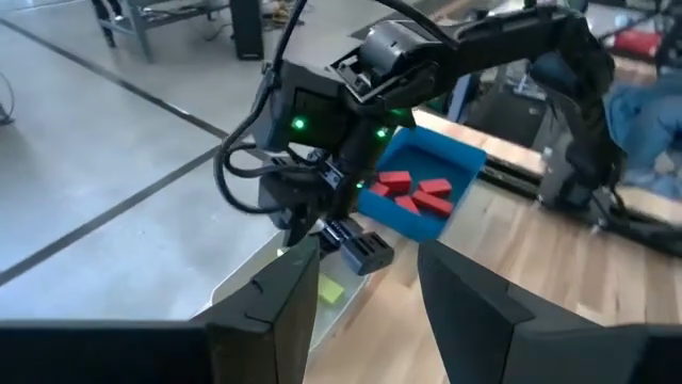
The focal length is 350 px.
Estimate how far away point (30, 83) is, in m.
2.685
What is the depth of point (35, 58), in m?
3.026
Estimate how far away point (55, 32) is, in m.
3.471
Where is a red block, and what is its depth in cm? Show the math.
Pixel: (427, 202)
Edge pixels: (412, 195), (450, 211)
Span in pixels = √((450 − 412)² + (211 − 195)²) = 41 px
Real span ≈ 7.6 cm
Depth = focal length × real span / span in pixels = 350 × 7.6 / 41 = 64.9 cm
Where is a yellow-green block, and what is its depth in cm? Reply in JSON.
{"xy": [330, 291], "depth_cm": 49.9}
